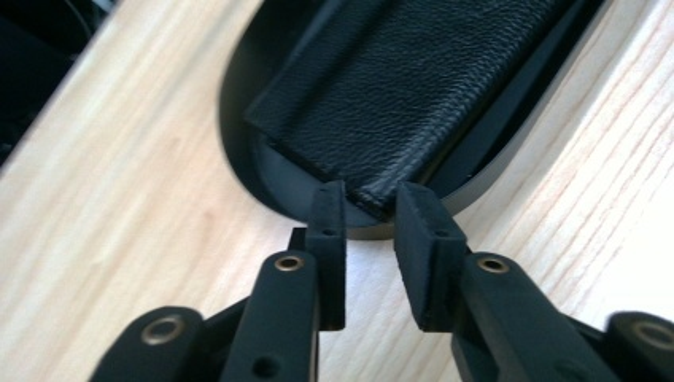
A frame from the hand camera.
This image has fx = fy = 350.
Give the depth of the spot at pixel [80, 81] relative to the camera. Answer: 30.2 centimeters
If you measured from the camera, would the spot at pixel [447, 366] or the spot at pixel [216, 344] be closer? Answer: the spot at pixel [216, 344]
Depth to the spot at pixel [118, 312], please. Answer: 20.6 centimeters
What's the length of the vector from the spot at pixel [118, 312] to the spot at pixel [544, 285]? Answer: 22.7 centimeters
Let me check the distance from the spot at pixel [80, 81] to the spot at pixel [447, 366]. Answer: 35.8 centimeters
